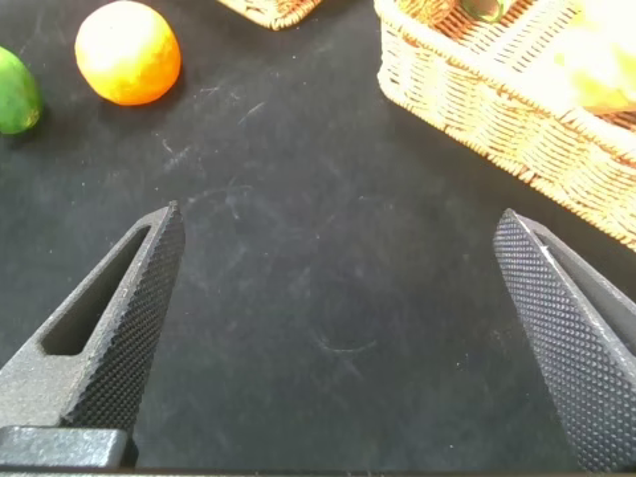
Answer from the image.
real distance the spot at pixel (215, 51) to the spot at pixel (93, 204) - 156 mm
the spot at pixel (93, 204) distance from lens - 310 mm
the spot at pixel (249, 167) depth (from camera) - 299 mm
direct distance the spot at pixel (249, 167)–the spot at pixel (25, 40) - 279 mm
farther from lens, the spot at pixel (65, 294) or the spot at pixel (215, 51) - The spot at pixel (215, 51)
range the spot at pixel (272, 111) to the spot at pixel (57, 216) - 176 mm
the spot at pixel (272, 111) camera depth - 314 mm
